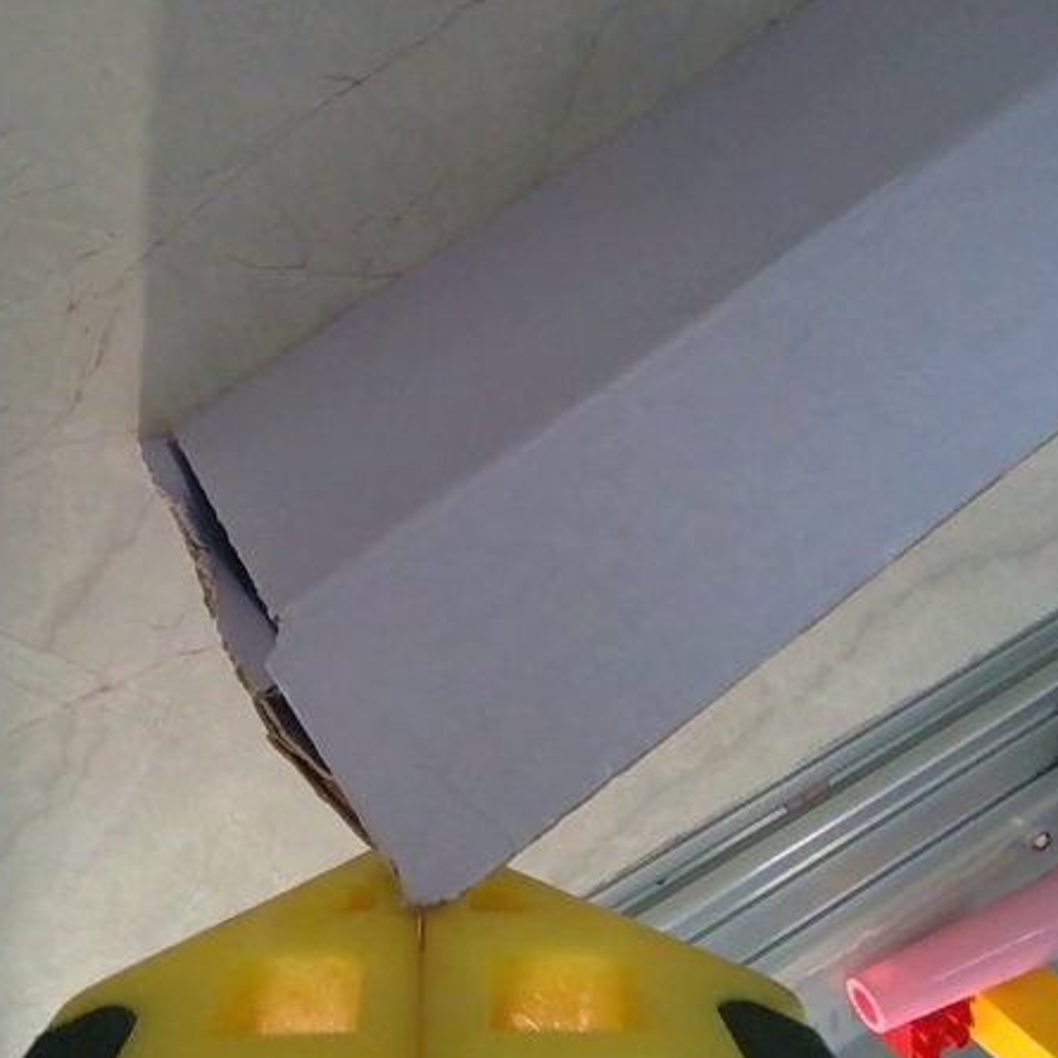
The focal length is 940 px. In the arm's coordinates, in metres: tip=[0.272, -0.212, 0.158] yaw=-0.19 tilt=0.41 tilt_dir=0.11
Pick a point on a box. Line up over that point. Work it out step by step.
Box: at (552, 488)
Spot straight below the gripper: (180, 519)
Gap right in the picture ≈ 0.016 m
Gap up in the picture ≈ 0.040 m
Picture right, in the arm's axes = (cos(yaw), sin(yaw)) = (cos(-0.19), sin(-0.19)) = (0.982, -0.189)
Picture up, in the arm's axes = (-sin(yaw), cos(yaw)) = (0.189, 0.982)
Move = gap right × picture right + gap up × picture up = 0.016 × (0.982, -0.189) + 0.040 × (0.189, 0.982) = (0.023, 0.036) m
Target = tip + move = (0.272, -0.212) + (0.023, 0.036) = (0.295, -0.176) m
Length of the move = √(0.023² + 0.036²) = 0.043 m
Lined up before the move (within 0.02 m)? 0.043 ≥ 0.02, so no
